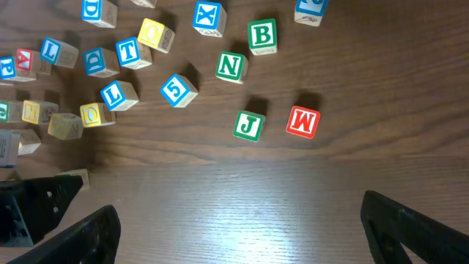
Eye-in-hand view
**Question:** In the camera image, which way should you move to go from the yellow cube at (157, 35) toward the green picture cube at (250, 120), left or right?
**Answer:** right

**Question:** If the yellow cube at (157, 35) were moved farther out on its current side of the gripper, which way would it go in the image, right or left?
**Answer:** left

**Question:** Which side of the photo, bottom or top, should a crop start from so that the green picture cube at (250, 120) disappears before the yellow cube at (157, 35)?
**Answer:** bottom

